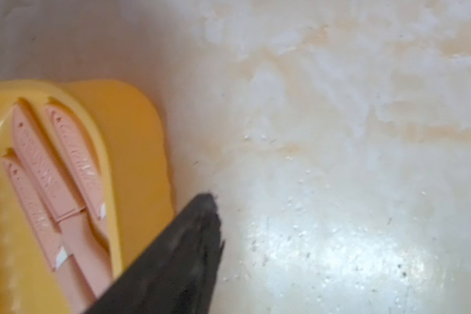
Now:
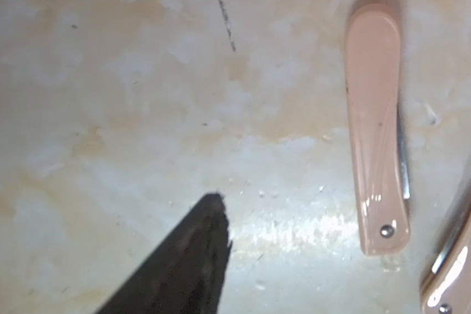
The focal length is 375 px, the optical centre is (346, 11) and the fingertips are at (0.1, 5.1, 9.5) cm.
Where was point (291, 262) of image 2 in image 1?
[445, 146]
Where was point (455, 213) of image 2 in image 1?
out of view
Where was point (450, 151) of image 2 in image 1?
out of view
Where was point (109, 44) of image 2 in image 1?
out of view
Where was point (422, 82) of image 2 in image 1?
out of view
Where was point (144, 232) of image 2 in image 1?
[341, 107]
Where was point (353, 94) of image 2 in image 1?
out of view
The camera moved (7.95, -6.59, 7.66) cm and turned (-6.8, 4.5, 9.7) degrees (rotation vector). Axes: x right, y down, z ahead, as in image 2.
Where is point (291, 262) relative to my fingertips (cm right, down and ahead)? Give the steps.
Same point in image 1: (445, 146)
Lens distortion: small
Without the rotation = (445, 146) rotated by (6.8, -4.5, -9.7) degrees = (428, 81)
Parallax in y = 81 − 262 = -181 px
Pixels from centre = 81 − 11 = 70 px
Depth = (focal length × move down − pixels from centre × move ahead) ÷ parallax = (375 × (-6.59) − 70 × 7.66) ÷ (-181) = (-2471.25 − 536.2) ÷ (-181) = -3007.45 ÷ (-181) = 16.6 cm
Right of the camera ≈ -2.4 cm
Down from the camera ≈ 10.4 cm
Offset = (right, down, depth) − fingertips = (-2.4, 10.4, 16.6) − (0.1, 5.1, 9.5) = (-2.5, 5.3, 7.1) cm
Would closing now pinch that exact spot? no
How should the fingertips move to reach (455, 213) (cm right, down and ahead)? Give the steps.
Same point in image 1: out of view, so can't triangulate
Depth ≈ 16.5 cm
Right of the camera ≈ 4.8 cm
Down from the camera ≈ 8.3 cm
Offset = (right, down, depth) − fingertips = (4.8, 8.3, 16.5) − (0.1, 5.1, 9.5) = (4.7, 3.2, 7.0) cm
Would closing now pinch that exact spot? no
